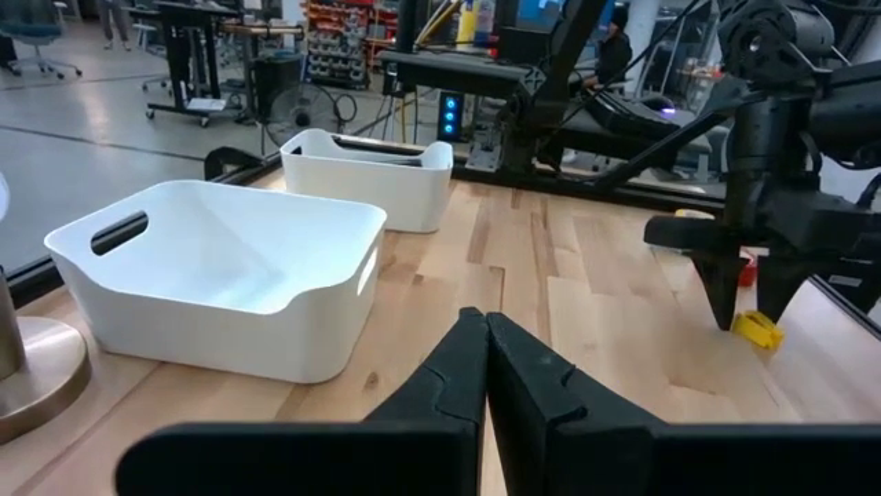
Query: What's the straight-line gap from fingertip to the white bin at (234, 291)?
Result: 32.7 cm
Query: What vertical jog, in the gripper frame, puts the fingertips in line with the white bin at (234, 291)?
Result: down 10.5 cm
